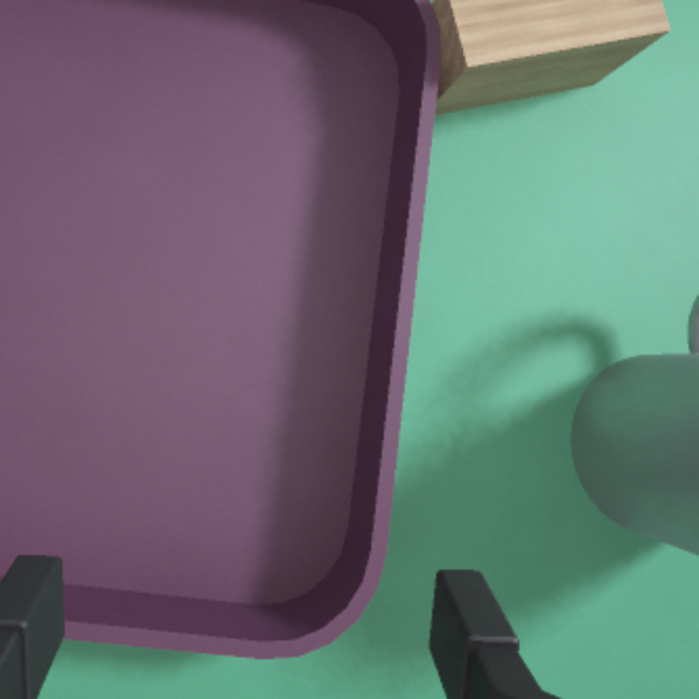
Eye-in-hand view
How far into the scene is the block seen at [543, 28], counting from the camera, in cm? around 24.1 cm
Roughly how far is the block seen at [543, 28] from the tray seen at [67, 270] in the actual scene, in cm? around 20.7 cm
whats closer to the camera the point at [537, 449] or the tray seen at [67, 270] the tray seen at [67, 270]
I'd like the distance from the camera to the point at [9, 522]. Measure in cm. around 23.1 cm
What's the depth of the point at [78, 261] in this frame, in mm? around 239 mm
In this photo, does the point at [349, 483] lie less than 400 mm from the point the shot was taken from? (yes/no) yes
